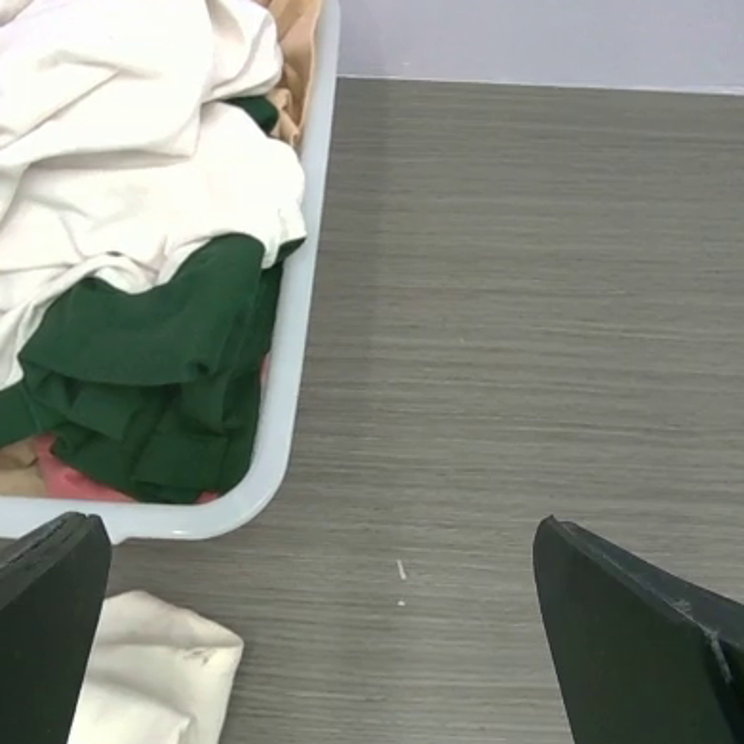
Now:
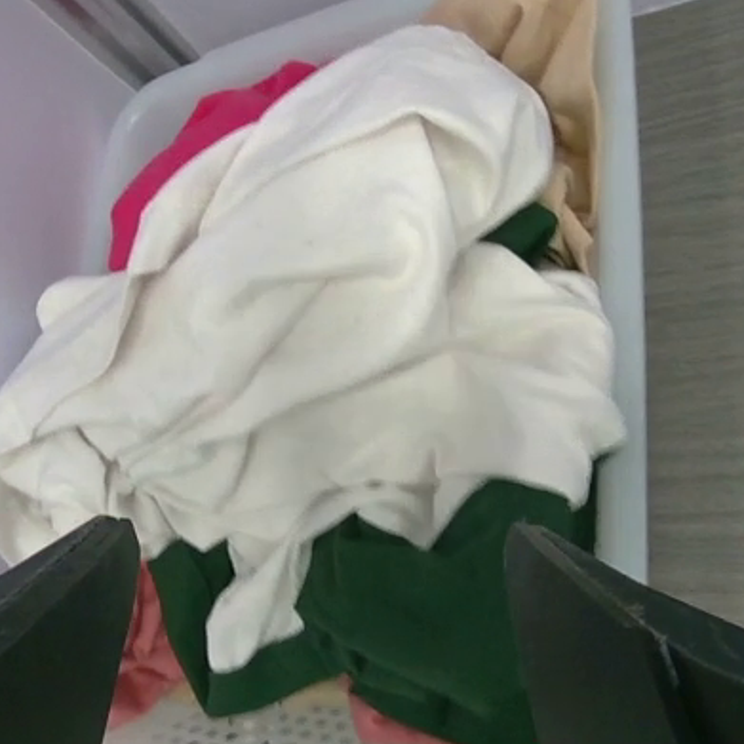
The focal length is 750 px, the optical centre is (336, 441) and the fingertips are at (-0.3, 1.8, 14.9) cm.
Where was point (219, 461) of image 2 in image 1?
out of view
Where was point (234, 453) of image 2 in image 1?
[0, 202]
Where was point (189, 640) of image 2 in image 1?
out of view
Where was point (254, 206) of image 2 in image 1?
[68, 9]
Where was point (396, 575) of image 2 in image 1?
[125, 305]
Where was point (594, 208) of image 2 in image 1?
[303, 117]
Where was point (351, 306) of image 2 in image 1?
[132, 95]
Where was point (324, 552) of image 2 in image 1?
[57, 305]
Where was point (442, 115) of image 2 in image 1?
out of view
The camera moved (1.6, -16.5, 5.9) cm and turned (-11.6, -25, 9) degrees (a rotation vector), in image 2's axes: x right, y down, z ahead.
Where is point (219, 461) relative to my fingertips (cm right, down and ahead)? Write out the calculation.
Same point in image 1: out of view, so can't triangulate
Depth by eye ≈ 28.5 cm
Right of the camera = (x − centre x) × depth / focal length = (219 − 336) × 28.5 / 750 = -4.4 cm
Down from the camera = (y − centre y) × depth / focal length = (461 − 441) × 28.5 / 750 = 0.8 cm
From the fingertips = (right, down, depth) − fingertips = (-4.4, 0.8, 28.5) − (-0.3, 1.8, 14.9) = (-4.1, -1.0, 13.6) cm
Would the fingertips close on that exact spot? no
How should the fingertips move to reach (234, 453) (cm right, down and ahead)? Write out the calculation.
Same point in image 1: (0, 202)
Lens distortion: small
Without the rotation = (0, 202) rotated by (11.6, 25, -9) degrees = (292, 86)
Disparity in y = 86 − 453 = -367 px
Pixels from centre = 86 − 441 = -355 px
Depth = (focal length × move down − pixels from centre × move ahead) / disparity = (750 × (-16.5) − (-355) × 5.9) / (-367) = (-12375 − (-2094.5)) / (-367) = -10280.5 / (-367) = 28.0 cm
Right of the camera = (x − centre x) × depth / focal length = (234 − 336) × 28.0 / 750 = -3.8 cm
Down from the camera = (y − centre y) × depth / focal length = (453 − 441) × 28.0 / 750 = 0.4 cm
From the fingertips = (right, down, depth) − fingertips = (-3.8, 0.4, 28.0) − (-0.3, 1.8, 14.9) = (-3.5, -1.4, 13.1) cm
Would the fingertips close on that exact spot? no
